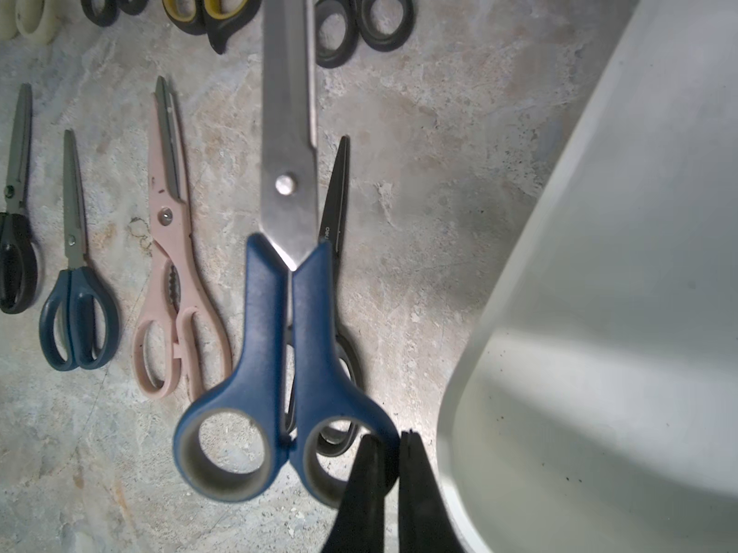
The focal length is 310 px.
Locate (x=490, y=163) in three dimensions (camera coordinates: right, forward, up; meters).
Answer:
(0.066, 0.164, 0.057)

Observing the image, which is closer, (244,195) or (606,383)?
(606,383)

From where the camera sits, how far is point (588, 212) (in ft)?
0.496

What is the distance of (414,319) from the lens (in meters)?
0.179

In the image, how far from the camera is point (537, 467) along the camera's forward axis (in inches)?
6.51

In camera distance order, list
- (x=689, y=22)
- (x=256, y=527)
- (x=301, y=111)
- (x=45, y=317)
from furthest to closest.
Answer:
(x=45, y=317) > (x=256, y=527) > (x=689, y=22) > (x=301, y=111)

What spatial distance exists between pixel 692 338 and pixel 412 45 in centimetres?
20.3

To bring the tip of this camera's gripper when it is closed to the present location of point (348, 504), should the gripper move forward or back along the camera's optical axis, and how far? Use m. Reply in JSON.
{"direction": "back", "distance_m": 0.027}

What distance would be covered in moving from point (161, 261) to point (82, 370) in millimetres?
114

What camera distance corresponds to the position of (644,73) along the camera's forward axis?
0.142m

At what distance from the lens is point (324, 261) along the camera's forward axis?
8.9 centimetres

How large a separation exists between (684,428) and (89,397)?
381 mm

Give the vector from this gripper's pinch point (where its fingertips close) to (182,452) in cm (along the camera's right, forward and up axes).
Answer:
(-6.2, 0.3, -0.1)

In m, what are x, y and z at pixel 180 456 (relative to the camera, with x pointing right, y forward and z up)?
(-0.057, 0.099, -0.051)

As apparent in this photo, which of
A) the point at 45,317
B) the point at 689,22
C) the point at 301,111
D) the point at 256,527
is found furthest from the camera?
the point at 45,317

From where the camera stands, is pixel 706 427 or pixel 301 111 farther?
pixel 706 427

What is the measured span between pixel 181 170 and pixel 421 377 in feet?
0.663

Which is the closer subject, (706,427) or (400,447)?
(400,447)

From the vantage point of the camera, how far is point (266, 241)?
8.8 cm

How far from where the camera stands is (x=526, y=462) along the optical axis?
16.7 centimetres

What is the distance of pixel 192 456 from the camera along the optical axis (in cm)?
10.0

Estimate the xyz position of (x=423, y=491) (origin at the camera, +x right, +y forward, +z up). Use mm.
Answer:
(13, 70, -46)

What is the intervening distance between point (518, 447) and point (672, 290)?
107mm

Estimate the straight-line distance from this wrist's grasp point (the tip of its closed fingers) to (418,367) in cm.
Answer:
8.8

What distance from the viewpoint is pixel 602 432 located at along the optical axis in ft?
0.512

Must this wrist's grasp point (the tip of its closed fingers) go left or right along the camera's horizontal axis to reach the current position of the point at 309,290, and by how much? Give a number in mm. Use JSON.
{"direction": "left", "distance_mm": 22}

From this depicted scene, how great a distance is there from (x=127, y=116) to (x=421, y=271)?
233 mm
